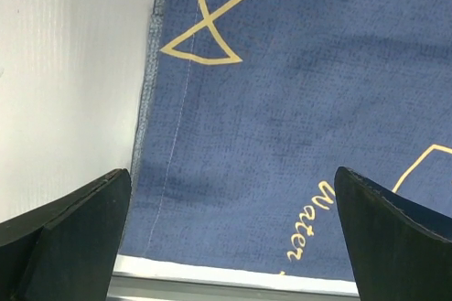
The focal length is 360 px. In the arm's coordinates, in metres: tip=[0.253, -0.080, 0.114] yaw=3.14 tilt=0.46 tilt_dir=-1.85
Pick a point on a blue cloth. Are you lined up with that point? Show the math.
Blue cloth: pixel (371, 64)
Going straight down, the gripper lands at: (213, 100)
Offset right in the image ≈ 0.106 m
Offset up in the image ≈ 0.019 m
Image right, in the arm's axes = (cos(yaw), sin(yaw)) = (cos(3.14), sin(3.14)) = (-1.000, 0.002)
Image up, in the arm's axes = (-sin(yaw), cos(yaw)) = (-0.002, -1.000)
Move = offset right * image right + offset up * image up = 0.106 * (-1.000, 0.002) + 0.019 * (-0.002, -1.000) = (-0.106, -0.019) m
Goal = tip + move = (0.253, -0.080) + (-0.106, -0.019) = (0.147, -0.099) m
Distance to move = sqrt((-0.106)^2 + (-0.019)^2) = 0.108 m
Lined up (within 0.02 m)? 0.108 >= 0.02, so no
